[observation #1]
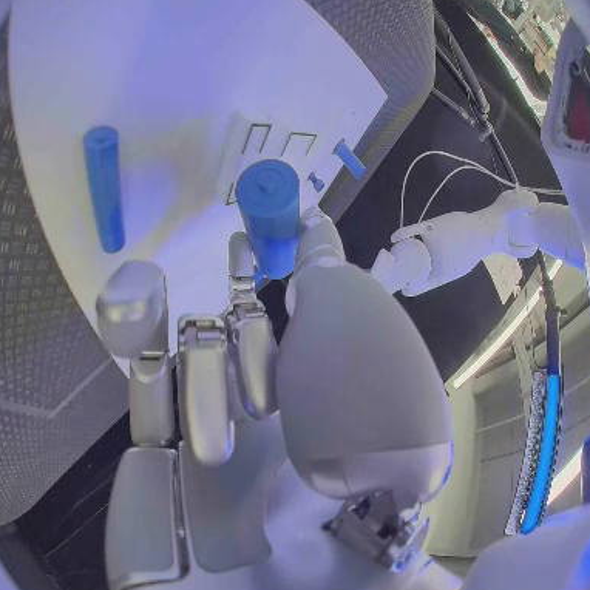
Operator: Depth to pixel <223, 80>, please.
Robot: 8 centimetres
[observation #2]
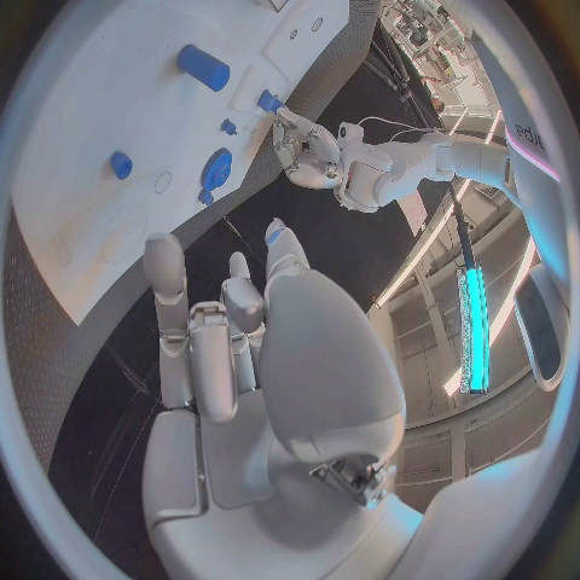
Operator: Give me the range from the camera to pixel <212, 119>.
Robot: 14 centimetres
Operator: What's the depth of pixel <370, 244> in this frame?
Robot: 103 centimetres
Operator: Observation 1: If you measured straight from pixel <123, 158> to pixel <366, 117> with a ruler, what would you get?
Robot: 29 centimetres
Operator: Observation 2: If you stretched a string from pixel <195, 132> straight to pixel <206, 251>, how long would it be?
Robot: 74 centimetres
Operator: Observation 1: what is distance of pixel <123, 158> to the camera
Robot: 7 centimetres
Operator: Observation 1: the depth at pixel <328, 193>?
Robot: 40 centimetres
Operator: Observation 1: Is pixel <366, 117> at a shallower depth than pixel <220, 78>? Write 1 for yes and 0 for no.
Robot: 0
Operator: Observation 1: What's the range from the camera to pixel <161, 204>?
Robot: 11 centimetres
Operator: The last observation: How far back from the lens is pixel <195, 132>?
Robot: 13 centimetres
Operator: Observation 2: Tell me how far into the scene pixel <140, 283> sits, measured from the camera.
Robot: 22 centimetres
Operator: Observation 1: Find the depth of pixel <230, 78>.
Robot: 8 centimetres
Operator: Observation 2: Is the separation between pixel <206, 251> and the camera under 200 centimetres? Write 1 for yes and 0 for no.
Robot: 1
